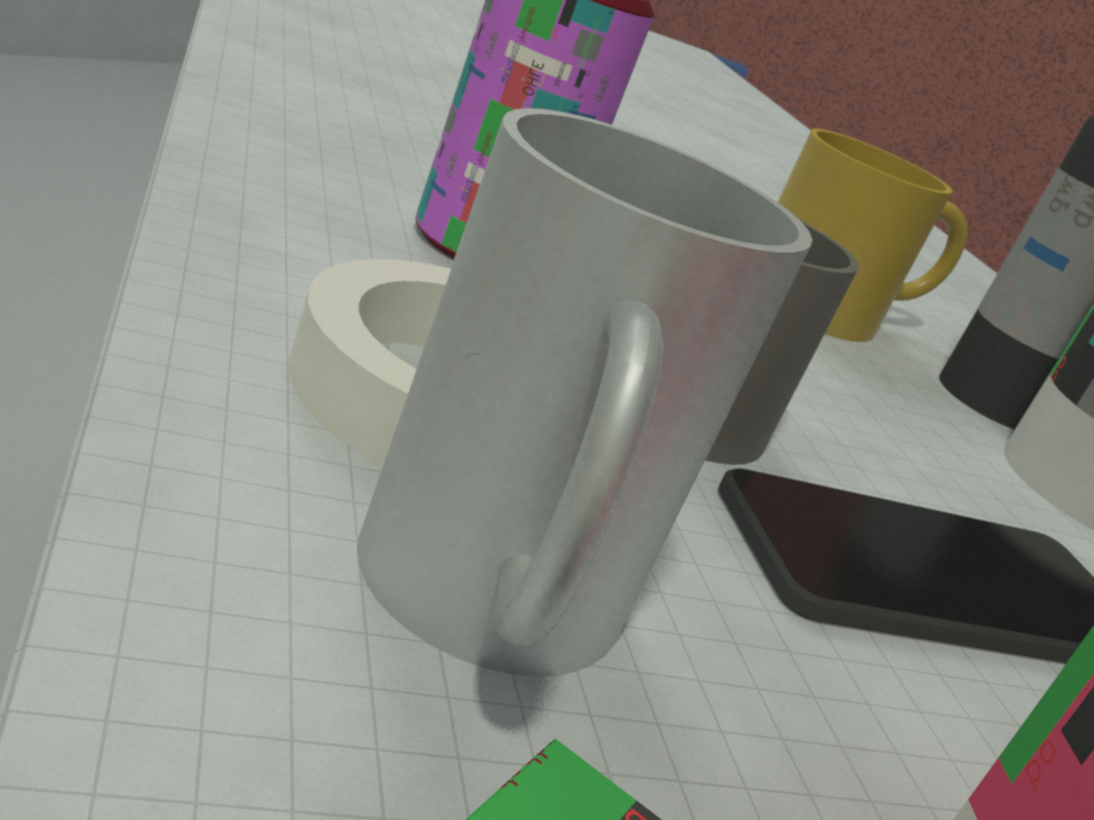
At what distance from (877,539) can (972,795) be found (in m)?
0.173

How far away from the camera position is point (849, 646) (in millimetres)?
323

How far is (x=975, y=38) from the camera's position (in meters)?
2.856

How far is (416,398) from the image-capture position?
0.255 meters

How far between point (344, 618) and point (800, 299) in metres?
0.190

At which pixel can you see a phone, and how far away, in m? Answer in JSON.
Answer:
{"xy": [912, 568], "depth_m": 0.361}

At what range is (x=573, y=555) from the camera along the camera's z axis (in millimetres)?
201

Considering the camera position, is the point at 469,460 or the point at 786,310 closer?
the point at 469,460

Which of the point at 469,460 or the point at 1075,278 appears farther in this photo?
the point at 1075,278

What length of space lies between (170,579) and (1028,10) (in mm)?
3009

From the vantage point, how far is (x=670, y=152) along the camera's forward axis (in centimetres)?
27.2

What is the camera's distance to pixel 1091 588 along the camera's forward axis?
39.7 centimetres

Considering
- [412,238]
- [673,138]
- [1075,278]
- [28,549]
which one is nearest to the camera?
[412,238]

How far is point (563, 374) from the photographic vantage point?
8.91 inches

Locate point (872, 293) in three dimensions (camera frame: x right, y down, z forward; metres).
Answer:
(0.162, -0.058, 0.566)

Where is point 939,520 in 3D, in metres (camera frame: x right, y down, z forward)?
(0.139, 0.039, 0.401)

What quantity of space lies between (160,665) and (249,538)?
49mm

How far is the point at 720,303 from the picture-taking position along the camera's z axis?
0.222 m
